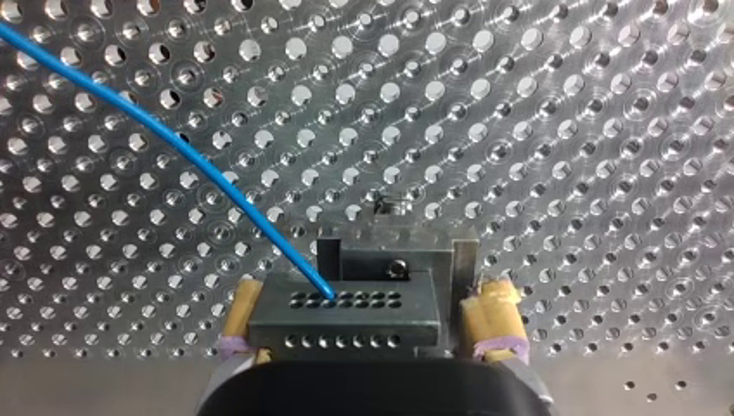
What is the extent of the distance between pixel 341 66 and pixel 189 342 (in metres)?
0.18

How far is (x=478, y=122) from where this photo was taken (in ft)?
0.79

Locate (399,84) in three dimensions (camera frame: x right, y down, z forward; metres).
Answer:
(0.013, -0.063, 0.236)

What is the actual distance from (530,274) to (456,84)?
112 mm

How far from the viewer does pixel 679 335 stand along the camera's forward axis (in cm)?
29.7

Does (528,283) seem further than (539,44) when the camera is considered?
Yes

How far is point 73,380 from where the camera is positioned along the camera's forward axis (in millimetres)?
325

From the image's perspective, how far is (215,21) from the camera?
0.23 meters

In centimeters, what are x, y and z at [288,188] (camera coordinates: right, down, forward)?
(-4.1, -1.7, 26.0)

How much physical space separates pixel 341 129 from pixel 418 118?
0.04 metres

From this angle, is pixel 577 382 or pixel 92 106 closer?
pixel 92 106

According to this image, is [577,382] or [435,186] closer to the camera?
[435,186]

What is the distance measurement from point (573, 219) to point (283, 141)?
150 millimetres

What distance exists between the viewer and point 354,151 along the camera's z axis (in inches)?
9.88

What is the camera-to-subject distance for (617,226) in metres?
0.27

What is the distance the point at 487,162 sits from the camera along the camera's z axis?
25.1cm

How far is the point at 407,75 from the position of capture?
0.23 metres
